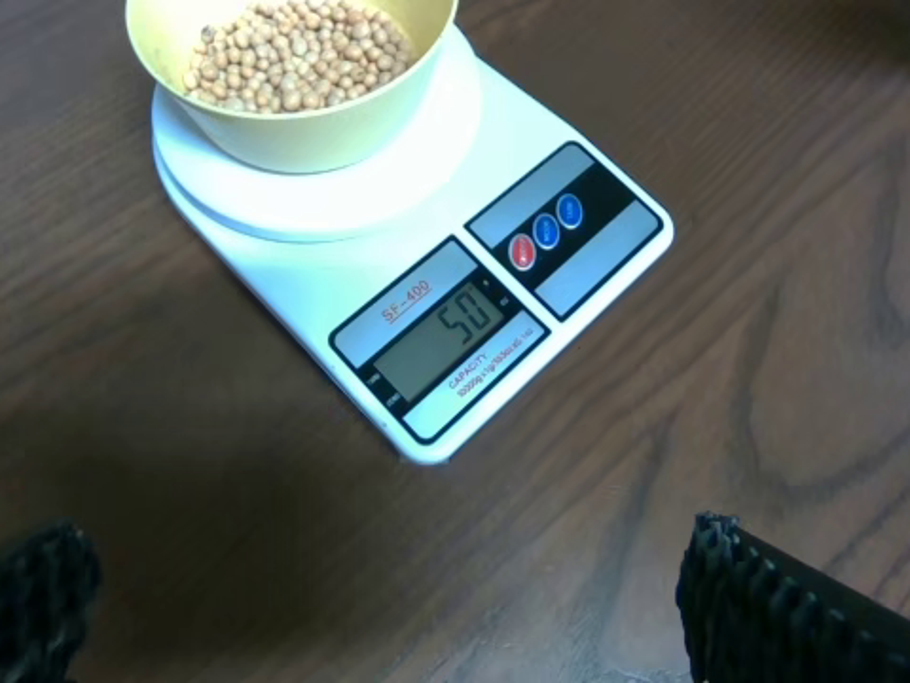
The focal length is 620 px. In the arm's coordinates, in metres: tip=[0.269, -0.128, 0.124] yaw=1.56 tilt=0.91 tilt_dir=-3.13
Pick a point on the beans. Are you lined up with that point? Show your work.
Beans: at (291, 42)
Where the gripper would land if it went straight down: (399, 606)
Error right in the image: about -0.045 m
Error up in the image: about 0.214 m
Image right, in the arm's axes = (cos(yaw), sin(yaw)) = (cos(1.56), sin(1.56)) = (0.011, 1.000)
Image up, in the arm's axes = (-sin(yaw), cos(yaw)) = (-1.000, 0.011)
Move = error right * image right + error up * image up = -0.045 * (0.011, 1.000) + 0.214 * (-1.000, 0.011) = (-0.214, -0.043) m
New position = tip + move = (0.269, -0.128) + (-0.214, -0.043) = (0.055, -0.171) m
Distance to move = sqrt((-0.214)^2 + (-0.043)^2) = 0.218 m
Lined up (within 0.02 m)? 0.218 >= 0.02, so no
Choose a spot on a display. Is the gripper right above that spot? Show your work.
Display: at (461, 319)
Where the gripper would land if it went straight down: (399, 606)
Error right in the image: about 0.024 m
Error up in the image: about 0.100 m
Image right, in the arm's axes = (cos(yaw), sin(yaw)) = (cos(1.56), sin(1.56)) = (0.011, 1.000)
Image up, in the arm's axes = (-sin(yaw), cos(yaw)) = (-1.000, 0.011)
Move = error right * image right + error up * image up = 0.024 * (0.011, 1.000) + 0.100 * (-1.000, 0.011) = (-0.100, 0.025) m
New position = tip + move = (0.269, -0.128) + (-0.100, 0.025) = (0.169, -0.103) m
Distance to move = sqrt((-0.100)^2 + 0.025^2) = 0.103 m
Lined up (within 0.02 m)? 0.103 >= 0.02, so no
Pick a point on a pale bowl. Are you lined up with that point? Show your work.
Pale bowl: at (351, 133)
Where the gripper would land if it went straight down: (399, 606)
Error right in the image: about -0.016 m
Error up in the image: about 0.147 m
Image right, in the arm's axes = (cos(yaw), sin(yaw)) = (cos(1.56), sin(1.56)) = (0.011, 1.000)
Image up, in the arm's axes = (-sin(yaw), cos(yaw)) = (-1.000, 0.011)
Move = error right * image right + error up * image up = -0.016 * (0.011, 1.000) + 0.147 * (-1.000, 0.011) = (-0.147, -0.014) m
New position = tip + move = (0.269, -0.128) + (-0.147, -0.014) = (0.122, -0.142) m
Distance to move = sqrt((-0.147)^2 + (-0.014)^2) = 0.148 m
Lined up (within 0.02 m)? 0.148 >= 0.02, so no
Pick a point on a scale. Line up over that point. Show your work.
Scale: at (256, 205)
Where the gripper would land if it went straight down: (399, 606)
Error right in the image: about -0.056 m
Error up in the image: about 0.140 m
Image right, in the arm's axes = (cos(yaw), sin(yaw)) = (cos(1.56), sin(1.56)) = (0.011, 1.000)
Image up, in the arm's axes = (-sin(yaw), cos(yaw)) = (-1.000, 0.011)
Move = error right * image right + error up * image up = -0.056 * (0.011, 1.000) + 0.140 * (-1.000, 0.011) = (-0.141, -0.054) m
New position = tip + move = (0.269, -0.128) + (-0.141, -0.054) = (0.128, -0.182) m
Distance to move = sqrt((-0.141)^2 + (-0.054)^2) = 0.151 m
Lined up to begin with (within 0.02 m)? 0.151 >= 0.02, so no
